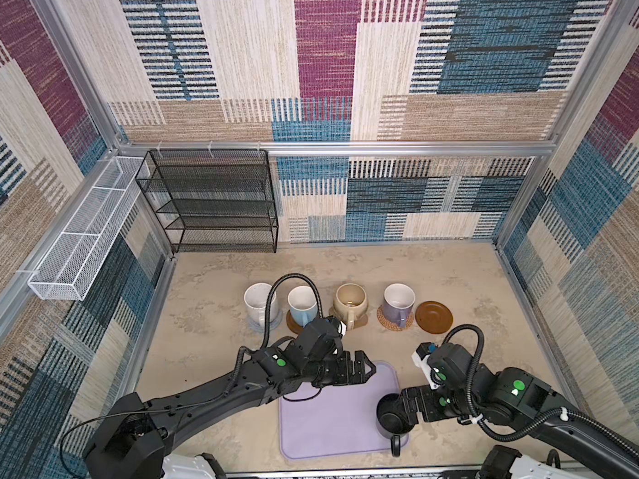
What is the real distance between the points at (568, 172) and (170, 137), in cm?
107.2
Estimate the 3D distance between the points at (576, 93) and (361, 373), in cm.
85.9
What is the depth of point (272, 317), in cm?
101.0
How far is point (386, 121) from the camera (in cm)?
92.2
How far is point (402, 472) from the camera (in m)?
0.79
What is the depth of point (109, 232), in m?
0.74
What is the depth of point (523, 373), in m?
0.53
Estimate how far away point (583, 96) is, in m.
0.85
